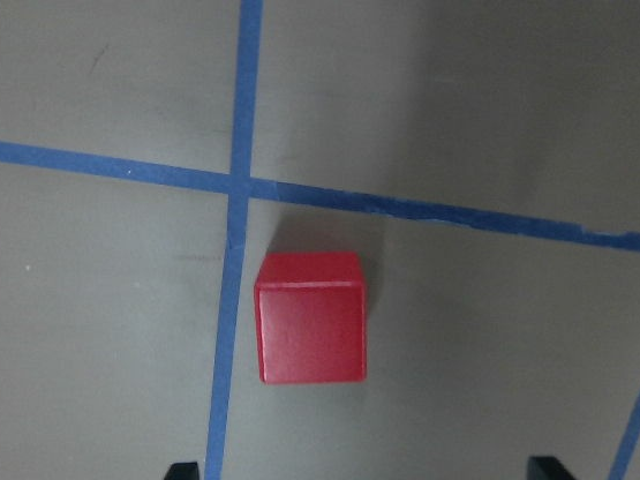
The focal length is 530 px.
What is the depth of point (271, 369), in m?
0.24
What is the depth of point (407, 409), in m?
0.31
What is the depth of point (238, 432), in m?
0.31
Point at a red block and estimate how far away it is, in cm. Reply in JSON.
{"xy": [308, 293], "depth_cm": 23.2}
